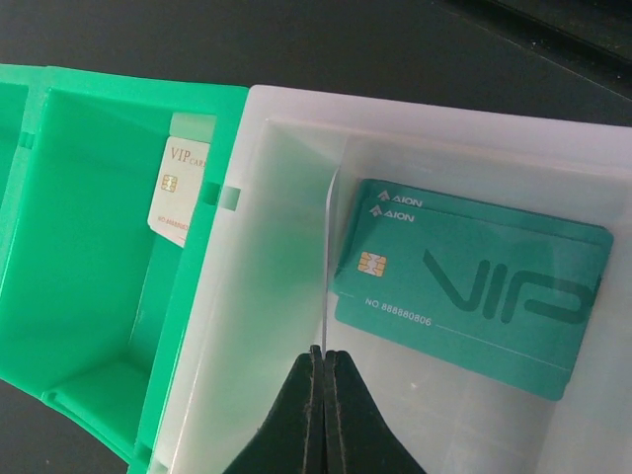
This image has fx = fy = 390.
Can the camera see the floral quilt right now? No
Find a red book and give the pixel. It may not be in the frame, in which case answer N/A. N/A
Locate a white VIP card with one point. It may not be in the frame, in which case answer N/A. <178, 193>
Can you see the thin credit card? Yes
